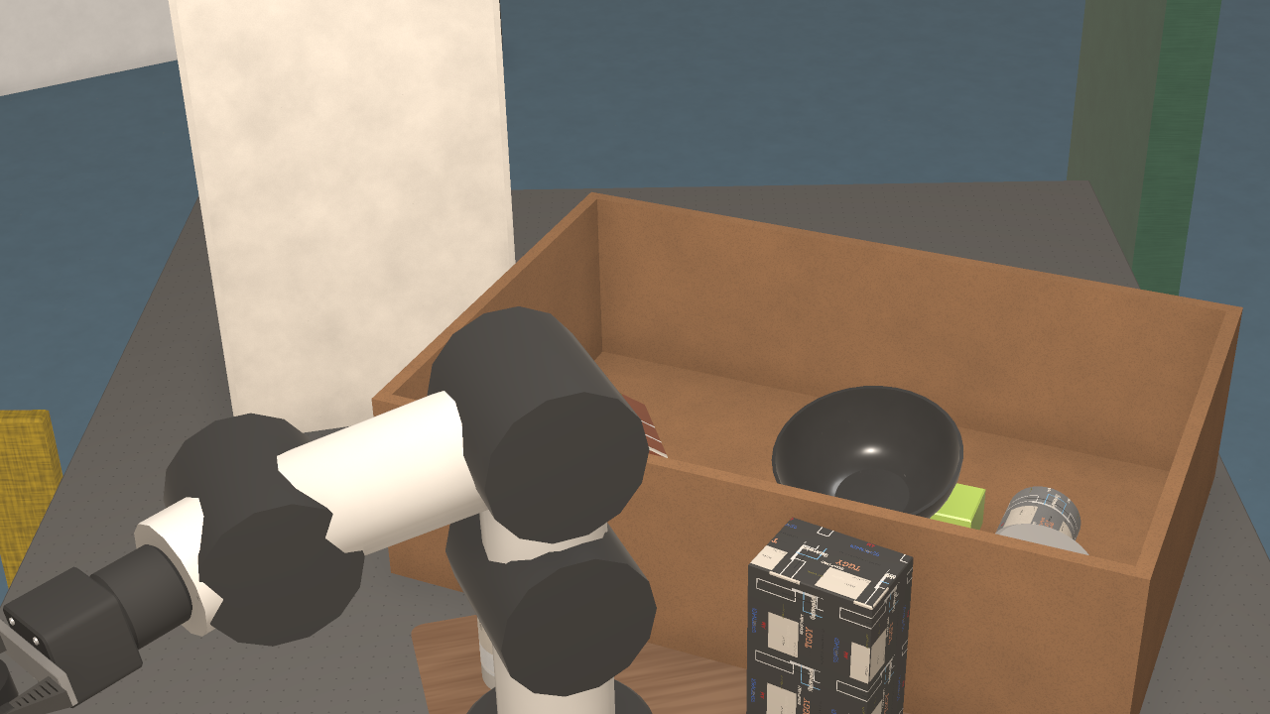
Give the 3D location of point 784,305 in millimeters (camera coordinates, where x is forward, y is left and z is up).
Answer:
(1712, -138, 47)

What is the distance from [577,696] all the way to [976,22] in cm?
381.8

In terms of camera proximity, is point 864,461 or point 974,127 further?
point 974,127

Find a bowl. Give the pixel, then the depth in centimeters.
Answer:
[872,449], 157.1 centimeters

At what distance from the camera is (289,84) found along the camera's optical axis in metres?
1.548

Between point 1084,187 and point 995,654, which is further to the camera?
point 1084,187

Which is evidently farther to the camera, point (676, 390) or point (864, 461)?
point (676, 390)

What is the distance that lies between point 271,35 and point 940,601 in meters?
0.710

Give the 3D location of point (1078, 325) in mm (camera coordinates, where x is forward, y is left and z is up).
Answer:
(1596, -382, 27)

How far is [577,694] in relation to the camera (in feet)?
4.089

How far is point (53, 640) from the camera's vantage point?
110.3cm

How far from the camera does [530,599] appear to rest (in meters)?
1.167

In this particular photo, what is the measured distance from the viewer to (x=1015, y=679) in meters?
1.313

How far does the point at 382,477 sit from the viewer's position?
3.799ft

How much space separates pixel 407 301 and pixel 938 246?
0.637m

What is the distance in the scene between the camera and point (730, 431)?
1.698 m

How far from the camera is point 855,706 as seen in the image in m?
1.274

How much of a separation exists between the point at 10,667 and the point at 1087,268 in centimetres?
114.9
